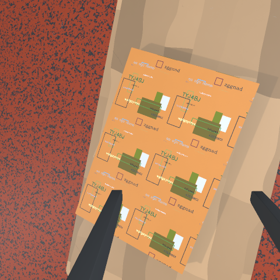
Input: Is the spot at pixel (x=251, y=148) more distant from the camera than 37 centimeters?
Output: No.
Input: Compute the depth of the book near (x=166, y=152) in camera coordinates.
Output: It's about 22.4 centimeters away.
Input: How far into the scene is the spot at pixel (x=262, y=61), counting from the camera?
Output: I'd say 20.1 centimeters.
Input: How far does the camera sit from the spot at pixel (x=7, y=9)?
Output: About 33.2 centimeters.
Input: How far away from the viewer does the spot at pixel (x=77, y=2) sit?
Output: The camera is 28.6 centimeters from the spot at pixel (x=77, y=2).
Input: How distant is the spot at pixel (x=77, y=2) from the book near (x=166, y=152)?
Output: Looks like 22.9 centimeters.
